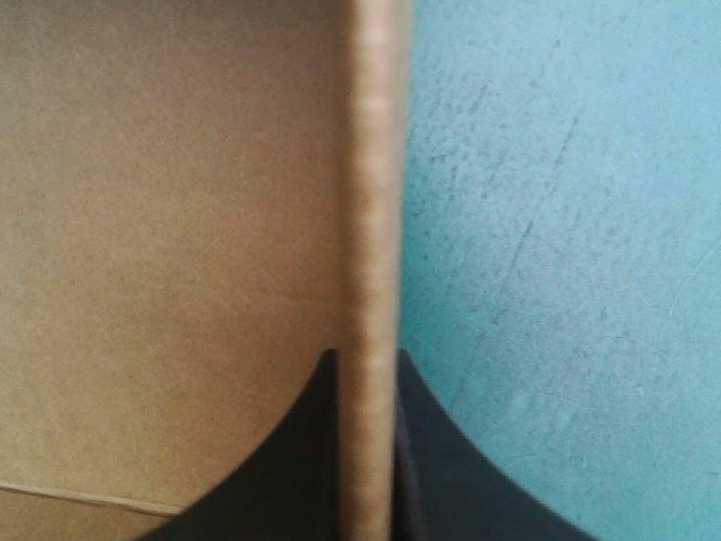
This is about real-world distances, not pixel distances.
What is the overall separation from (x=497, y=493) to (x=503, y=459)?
212 mm

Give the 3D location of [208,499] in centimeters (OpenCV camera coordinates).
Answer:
(-1.8, 2.7, 6.9)

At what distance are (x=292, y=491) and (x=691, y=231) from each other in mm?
252

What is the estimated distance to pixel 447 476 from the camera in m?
0.076

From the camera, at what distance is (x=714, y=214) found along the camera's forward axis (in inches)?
10.20

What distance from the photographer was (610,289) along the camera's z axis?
264 millimetres

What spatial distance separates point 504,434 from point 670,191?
13.6cm

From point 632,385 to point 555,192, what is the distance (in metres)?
0.095

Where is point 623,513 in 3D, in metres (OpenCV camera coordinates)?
(0.119, 0.110, 0.264)

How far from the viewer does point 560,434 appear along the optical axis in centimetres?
26.7

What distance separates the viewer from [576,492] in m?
0.266

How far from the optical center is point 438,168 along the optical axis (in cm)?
27.3

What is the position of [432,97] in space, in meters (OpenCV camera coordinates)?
(0.035, -0.085, 0.273)

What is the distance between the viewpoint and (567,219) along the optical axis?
26.6 centimetres

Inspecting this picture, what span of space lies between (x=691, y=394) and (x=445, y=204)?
5.51 inches

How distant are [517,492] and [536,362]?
20.5 centimetres

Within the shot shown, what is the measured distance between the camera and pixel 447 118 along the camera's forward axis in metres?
0.272

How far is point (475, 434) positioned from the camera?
0.888ft
